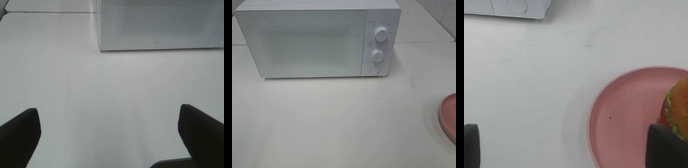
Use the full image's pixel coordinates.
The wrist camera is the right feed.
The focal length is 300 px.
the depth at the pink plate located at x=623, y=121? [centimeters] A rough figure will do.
41
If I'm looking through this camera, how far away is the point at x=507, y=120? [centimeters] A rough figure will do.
41
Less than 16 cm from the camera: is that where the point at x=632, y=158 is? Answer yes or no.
no
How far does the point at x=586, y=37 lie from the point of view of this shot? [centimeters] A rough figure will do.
51
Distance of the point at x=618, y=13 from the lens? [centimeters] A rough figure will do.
55
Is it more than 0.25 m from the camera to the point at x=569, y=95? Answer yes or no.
yes
